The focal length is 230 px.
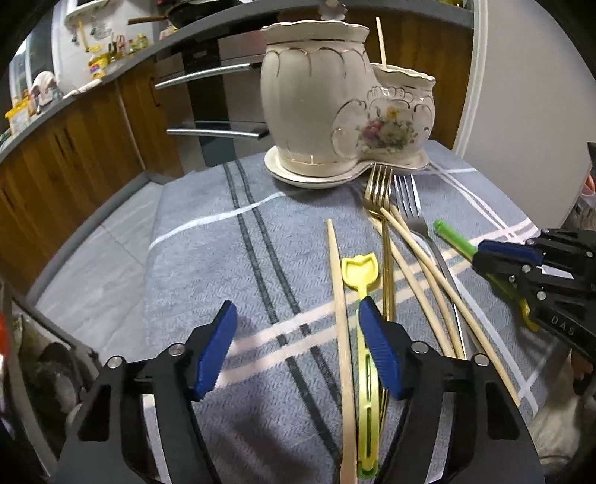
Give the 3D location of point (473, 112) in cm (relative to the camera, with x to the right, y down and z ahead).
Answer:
(29.0, -22.0, 24.7)

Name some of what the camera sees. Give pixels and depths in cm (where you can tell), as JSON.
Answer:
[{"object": "grey-blue striped cloth", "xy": [224, 261], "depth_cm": 16.1}, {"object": "counter", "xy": [75, 156]}, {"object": "silver fork", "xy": [408, 209], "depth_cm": 19.8}, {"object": "cream two-part ceramic holder", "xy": [335, 108], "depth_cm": 14.1}, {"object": "yellow-green plastic spoon", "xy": [360, 277], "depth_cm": 14.8}]

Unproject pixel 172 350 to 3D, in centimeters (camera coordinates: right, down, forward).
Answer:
(-4.7, 3.9, 7.0)

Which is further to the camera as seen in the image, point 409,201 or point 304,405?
point 409,201

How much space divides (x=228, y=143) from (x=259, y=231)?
68.1 cm

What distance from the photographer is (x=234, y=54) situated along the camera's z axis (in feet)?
1.502

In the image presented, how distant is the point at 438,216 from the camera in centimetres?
19.2

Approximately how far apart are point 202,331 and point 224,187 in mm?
170

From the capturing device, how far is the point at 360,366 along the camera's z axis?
0.357 ft

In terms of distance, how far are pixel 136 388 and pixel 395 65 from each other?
0.568 metres

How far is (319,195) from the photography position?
21.3cm

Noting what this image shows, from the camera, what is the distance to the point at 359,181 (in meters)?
0.228

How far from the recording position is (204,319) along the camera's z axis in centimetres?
13.0

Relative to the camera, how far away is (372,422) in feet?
0.278

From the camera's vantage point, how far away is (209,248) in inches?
6.67

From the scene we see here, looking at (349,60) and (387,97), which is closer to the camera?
(349,60)

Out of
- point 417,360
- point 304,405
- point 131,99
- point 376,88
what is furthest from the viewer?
point 131,99

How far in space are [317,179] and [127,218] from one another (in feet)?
4.198
